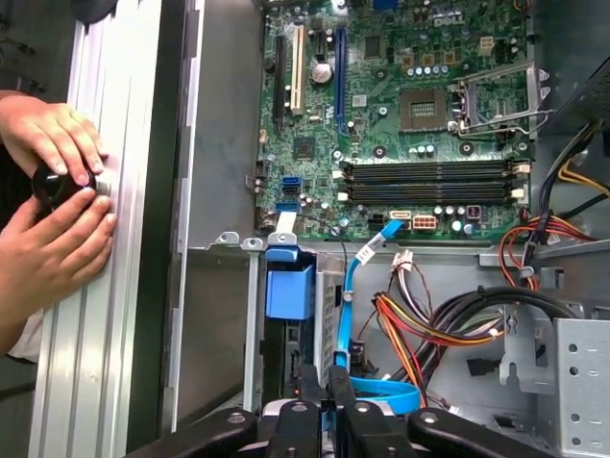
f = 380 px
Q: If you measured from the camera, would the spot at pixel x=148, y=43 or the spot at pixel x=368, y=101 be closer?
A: The spot at pixel x=368, y=101.
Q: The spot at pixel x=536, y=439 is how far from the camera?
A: 0.284 metres.
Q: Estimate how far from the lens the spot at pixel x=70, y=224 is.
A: 0.396 metres.
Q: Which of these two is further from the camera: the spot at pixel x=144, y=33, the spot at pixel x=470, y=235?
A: The spot at pixel x=144, y=33.
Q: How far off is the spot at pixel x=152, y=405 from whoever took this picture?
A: 0.209 metres.
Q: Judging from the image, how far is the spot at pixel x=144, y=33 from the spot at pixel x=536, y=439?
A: 0.568 metres.
